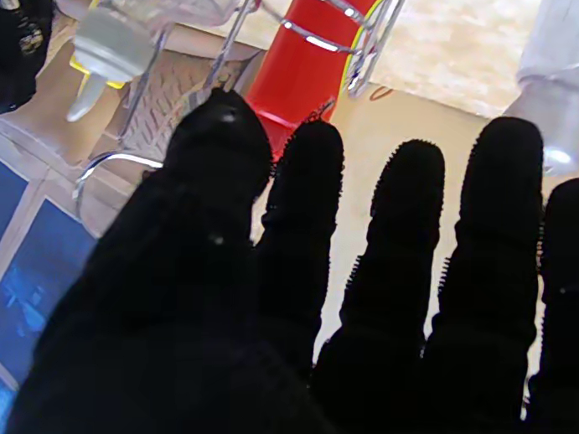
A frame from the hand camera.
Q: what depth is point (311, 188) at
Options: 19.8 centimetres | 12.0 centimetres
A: 12.0 centimetres
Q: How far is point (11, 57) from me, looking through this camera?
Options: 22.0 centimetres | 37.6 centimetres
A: 22.0 centimetres
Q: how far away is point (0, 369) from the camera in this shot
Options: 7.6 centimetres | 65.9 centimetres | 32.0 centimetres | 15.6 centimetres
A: 65.9 centimetres
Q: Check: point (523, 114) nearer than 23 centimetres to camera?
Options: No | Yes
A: Yes
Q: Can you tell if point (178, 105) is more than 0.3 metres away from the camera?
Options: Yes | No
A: Yes
